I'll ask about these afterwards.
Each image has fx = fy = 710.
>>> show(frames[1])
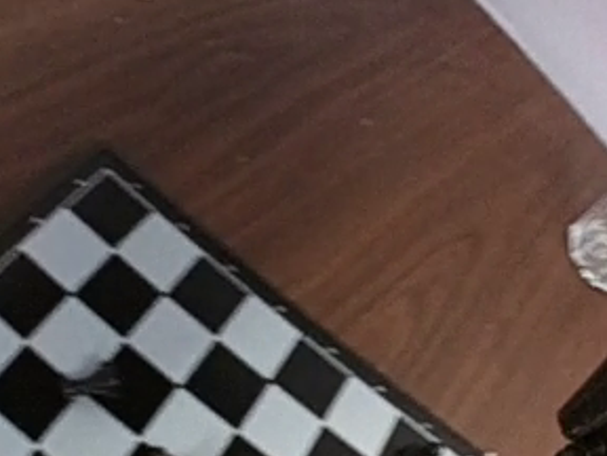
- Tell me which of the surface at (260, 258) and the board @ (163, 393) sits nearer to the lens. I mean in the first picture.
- The board @ (163, 393) is the nearer one.
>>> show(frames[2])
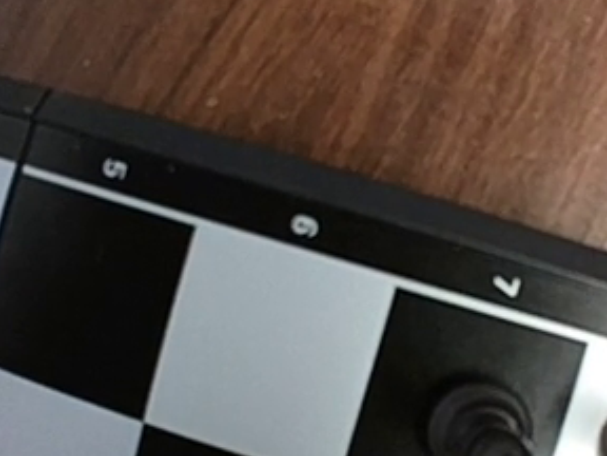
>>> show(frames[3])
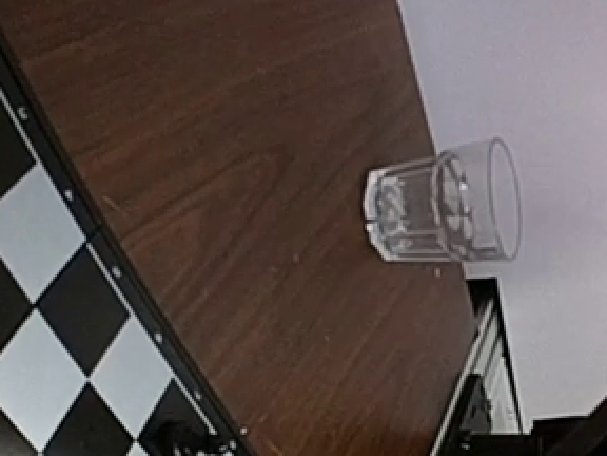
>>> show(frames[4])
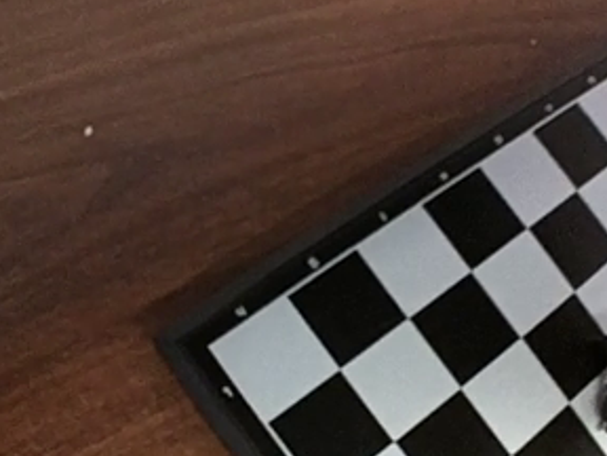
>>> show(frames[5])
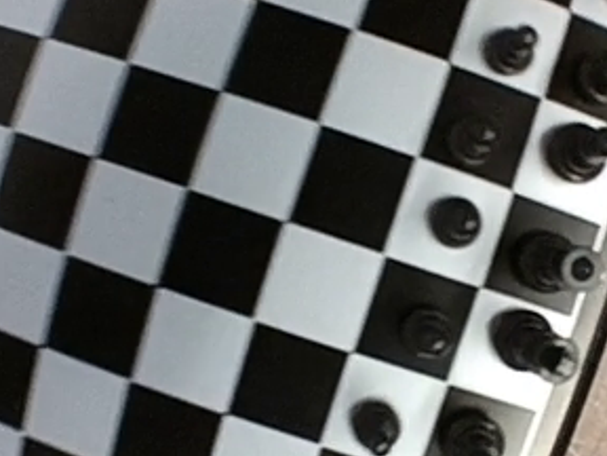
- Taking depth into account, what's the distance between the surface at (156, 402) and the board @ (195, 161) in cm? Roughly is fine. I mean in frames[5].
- The distance is about 8 cm.
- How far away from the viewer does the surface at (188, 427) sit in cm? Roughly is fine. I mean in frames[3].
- That's 26 cm.
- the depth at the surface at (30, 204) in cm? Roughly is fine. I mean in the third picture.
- Roughly 21 cm from the viewpoint.
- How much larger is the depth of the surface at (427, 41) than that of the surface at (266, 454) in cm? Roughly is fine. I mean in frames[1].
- That's about 26 cm.
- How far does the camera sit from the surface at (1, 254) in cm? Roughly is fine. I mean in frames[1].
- Close to 30 cm.
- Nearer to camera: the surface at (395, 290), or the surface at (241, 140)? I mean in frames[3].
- The nearer one is the surface at (241, 140).
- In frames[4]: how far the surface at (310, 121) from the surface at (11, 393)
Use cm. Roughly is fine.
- Estimated: 16 cm.
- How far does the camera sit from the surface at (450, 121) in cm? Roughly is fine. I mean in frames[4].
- It's roughly 30 cm from the lens.
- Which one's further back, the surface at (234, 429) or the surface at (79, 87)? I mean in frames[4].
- The surface at (79, 87) sits farther back.
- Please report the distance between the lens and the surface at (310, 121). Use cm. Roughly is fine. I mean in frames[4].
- 29 cm, roughly.
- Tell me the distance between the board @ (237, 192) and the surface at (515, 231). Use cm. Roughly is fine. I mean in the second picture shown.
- Just about 4 cm.
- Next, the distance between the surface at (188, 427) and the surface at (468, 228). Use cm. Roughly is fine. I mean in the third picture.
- That's roughly 26 cm.
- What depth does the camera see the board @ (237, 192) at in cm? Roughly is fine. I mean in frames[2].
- I'd estimate 11 cm.
